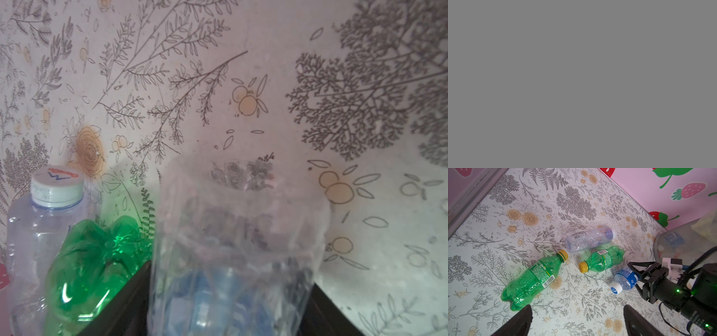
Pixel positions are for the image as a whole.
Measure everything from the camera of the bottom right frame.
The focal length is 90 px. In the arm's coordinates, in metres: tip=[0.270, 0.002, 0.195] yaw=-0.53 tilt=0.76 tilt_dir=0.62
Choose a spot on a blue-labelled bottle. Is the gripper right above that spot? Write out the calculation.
Blue-labelled bottle: at (625, 279)
Going straight down, the gripper lands at: (553, 290)
Gap right in the image ~ 0.209 m
Gap up in the image ~ 0.027 m
Image right, in the arm's axes = (cos(yaw), sin(yaw)) = (cos(-0.53), sin(-0.53)) = (0.863, -0.506)
Image up, in the arm's axes = (-sin(yaw), cos(yaw)) = (0.506, 0.863)
Move = gap right * image right + gap up * image up = 0.209 * (0.863, -0.506) + 0.027 * (0.506, 0.863) = (0.194, -0.082) m
Goal = tip + move = (0.270, 0.002) + (0.194, -0.082) = (0.464, -0.080) m
Distance to move = sqrt(0.194**2 + (-0.082)**2) = 0.211 m
Lined up (within 0.02 m)? 0.211 >= 0.02, so no
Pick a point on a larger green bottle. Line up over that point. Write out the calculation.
Larger green bottle: at (533, 280)
Going straight down, the gripper lands at: (553, 290)
Gap right in the image ~ -0.048 m
Gap up in the image ~ 0.027 m
Image right, in the arm's axes = (cos(yaw), sin(yaw)) = (cos(-0.53), sin(-0.53)) = (0.863, -0.506)
Image up, in the arm's axes = (-sin(yaw), cos(yaw)) = (0.506, 0.863)
Move = gap right * image right + gap up * image up = -0.048 * (0.863, -0.506) + 0.027 * (0.506, 0.863) = (-0.028, 0.048) m
Goal = tip + move = (0.270, 0.002) + (-0.028, 0.048) = (0.242, 0.050) m
Distance to move = sqrt((-0.028)**2 + 0.048**2) = 0.056 m
Already lined up (within 0.02 m)? 0.056 >= 0.02, so no
